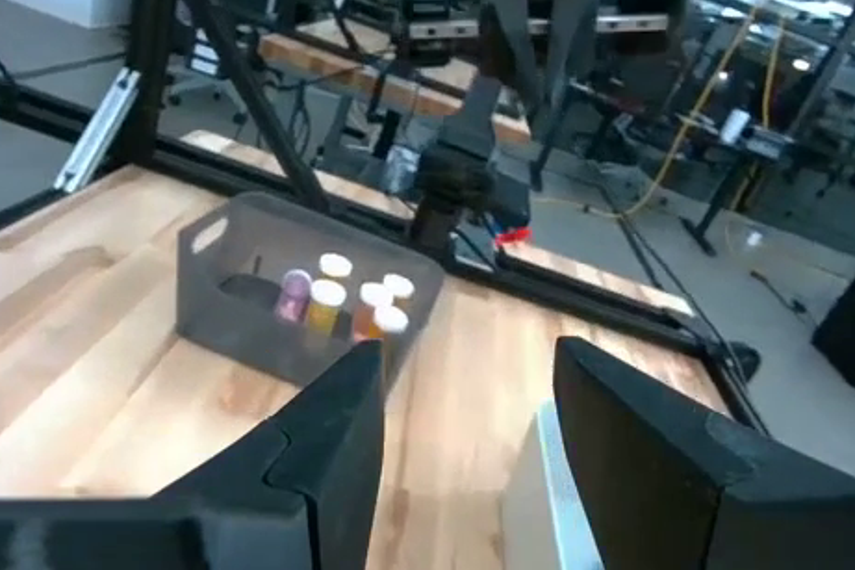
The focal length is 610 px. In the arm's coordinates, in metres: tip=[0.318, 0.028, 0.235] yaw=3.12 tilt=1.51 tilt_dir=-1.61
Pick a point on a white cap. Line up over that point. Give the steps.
White cap: at (327, 292)
Spot straight below the gripper: below the picture
Offset right in the picture ≈ -0.035 m
Offset up in the picture ≈ 0.324 m
Picture right, in the arm's axes = (cos(yaw), sin(yaw)) = (cos(3.12), sin(3.12)) = (-1.000, 0.022)
Picture up, in the arm's axes = (-sin(yaw), cos(yaw)) = (-0.022, -1.000)
Move = offset right × picture right + offset up × picture up = -0.035 × (-1.000, 0.022) + 0.324 × (-0.022, -1.000) = (0.028, -0.325) m
Target = tip + move = (0.318, 0.028) + (0.028, -0.325) = (0.346, -0.297) m
Length of the move = √(0.028² + (-0.325)²) = 0.326 m
Lined up before moving (within 0.02 m)? 0.326 ≥ 0.02, so no
